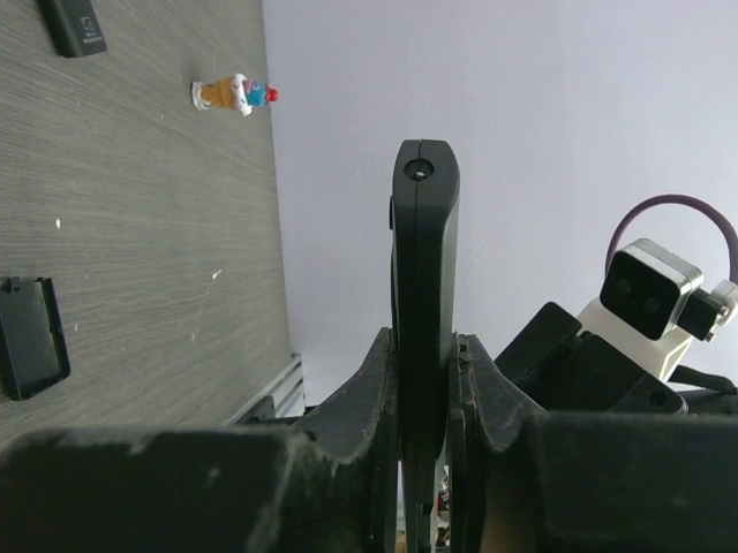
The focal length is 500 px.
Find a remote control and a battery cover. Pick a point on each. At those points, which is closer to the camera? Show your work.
Remote control: pixel (423, 265), depth: about 9.5 cm
Battery cover: pixel (25, 336), depth: about 25.2 cm
Depths: 9.5 < 25.2
Closer: remote control
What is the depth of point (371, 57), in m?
0.829
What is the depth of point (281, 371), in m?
0.748
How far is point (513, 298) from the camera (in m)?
0.867
